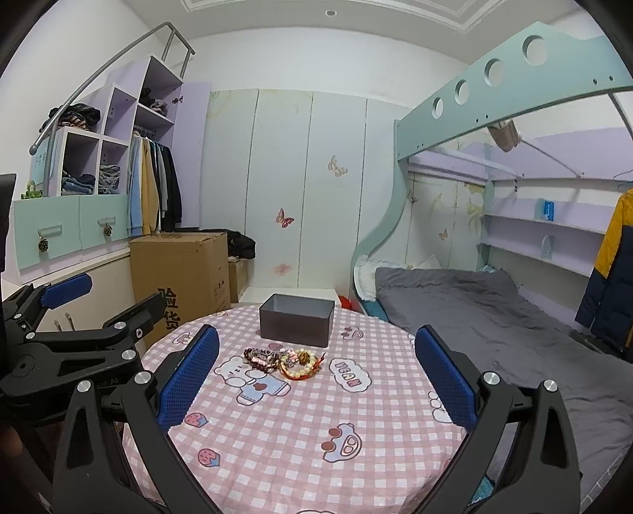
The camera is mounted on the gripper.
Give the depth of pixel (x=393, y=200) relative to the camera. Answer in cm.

164.6cm

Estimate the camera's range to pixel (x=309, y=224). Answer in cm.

168.2cm

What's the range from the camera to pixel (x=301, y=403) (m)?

0.305m

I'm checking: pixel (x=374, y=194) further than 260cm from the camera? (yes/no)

no

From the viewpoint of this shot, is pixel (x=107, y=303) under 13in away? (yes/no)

no

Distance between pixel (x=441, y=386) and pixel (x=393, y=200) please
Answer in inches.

67.3in

